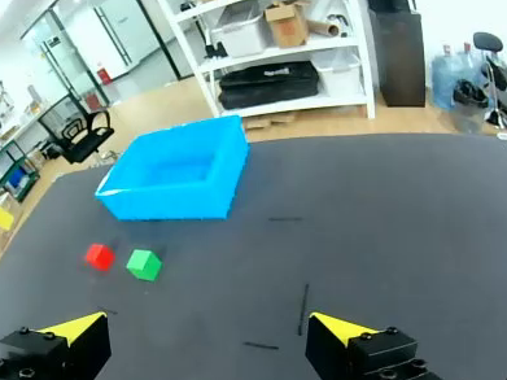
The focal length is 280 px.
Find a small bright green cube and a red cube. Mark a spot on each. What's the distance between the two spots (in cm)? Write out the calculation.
Small bright green cube: at (144, 263), depth ≈ 34.8 cm
Red cube: at (100, 257), depth ≈ 40.2 cm
Gap in the image plane ≈ 8.8 cm
Depth gap = 40.2 - 34.8 = 5.4 cm
Total distance = sqrt(gap in the image plane^2 + depth gap^2) = sqrt(8.8^2 + 5.4^2) = 10.3 cm
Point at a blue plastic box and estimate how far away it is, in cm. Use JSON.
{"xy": [178, 173], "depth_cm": 50.4}
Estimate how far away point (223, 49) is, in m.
1.549
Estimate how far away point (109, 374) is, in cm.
28.6
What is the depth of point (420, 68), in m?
1.184
